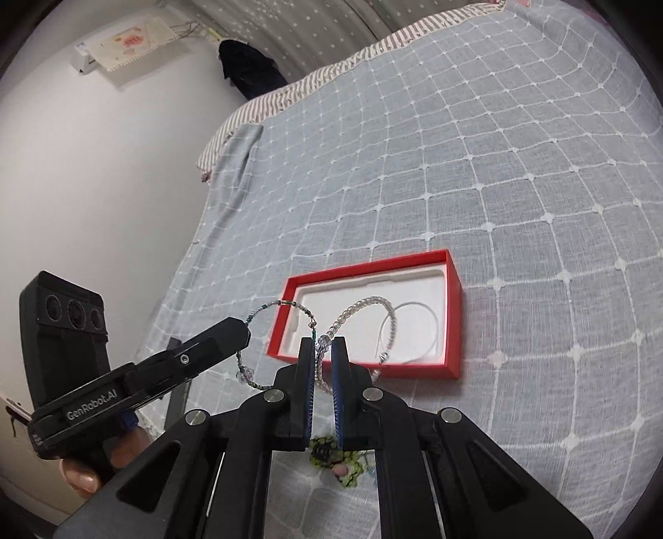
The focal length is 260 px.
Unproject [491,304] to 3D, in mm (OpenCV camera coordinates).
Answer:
(147, 22, 189)

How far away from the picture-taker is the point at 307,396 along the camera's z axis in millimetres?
80

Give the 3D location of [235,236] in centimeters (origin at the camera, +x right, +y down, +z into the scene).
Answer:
(-24.3, -11.7, 66.0)

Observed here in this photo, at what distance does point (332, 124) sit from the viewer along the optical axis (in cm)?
64.9

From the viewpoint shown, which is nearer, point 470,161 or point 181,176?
point 470,161

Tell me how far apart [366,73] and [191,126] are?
177.0 cm

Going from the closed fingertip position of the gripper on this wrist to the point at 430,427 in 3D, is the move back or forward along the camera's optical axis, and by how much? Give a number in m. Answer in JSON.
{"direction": "back", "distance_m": 0.066}

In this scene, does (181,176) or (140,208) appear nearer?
(140,208)

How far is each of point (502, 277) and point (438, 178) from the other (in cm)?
18.1

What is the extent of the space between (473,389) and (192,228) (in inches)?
75.99

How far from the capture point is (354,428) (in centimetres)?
6.7

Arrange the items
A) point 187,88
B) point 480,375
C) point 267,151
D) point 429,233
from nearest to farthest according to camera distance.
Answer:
point 480,375
point 429,233
point 267,151
point 187,88

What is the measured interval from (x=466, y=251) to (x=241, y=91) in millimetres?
2739

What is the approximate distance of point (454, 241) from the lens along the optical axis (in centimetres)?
24.6

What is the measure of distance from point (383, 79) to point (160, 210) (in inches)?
64.57

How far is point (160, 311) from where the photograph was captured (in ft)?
2.277

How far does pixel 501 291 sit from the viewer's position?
18.7cm

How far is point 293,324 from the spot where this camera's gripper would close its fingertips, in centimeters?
15.1

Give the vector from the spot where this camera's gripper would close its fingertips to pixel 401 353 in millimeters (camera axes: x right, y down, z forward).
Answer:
(59, 22, 59)

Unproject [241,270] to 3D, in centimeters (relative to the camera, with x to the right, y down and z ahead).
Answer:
(-17.5, -2.0, 52.1)

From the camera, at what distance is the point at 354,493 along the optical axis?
0.536 feet

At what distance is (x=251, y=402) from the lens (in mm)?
73

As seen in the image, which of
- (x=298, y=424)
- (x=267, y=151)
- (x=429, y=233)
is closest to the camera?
(x=298, y=424)

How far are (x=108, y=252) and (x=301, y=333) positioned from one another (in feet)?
5.513

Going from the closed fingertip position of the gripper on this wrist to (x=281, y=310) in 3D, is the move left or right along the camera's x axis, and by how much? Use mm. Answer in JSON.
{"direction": "left", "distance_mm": 48}

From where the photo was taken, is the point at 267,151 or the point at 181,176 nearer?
the point at 267,151

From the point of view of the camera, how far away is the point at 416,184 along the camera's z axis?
330 millimetres
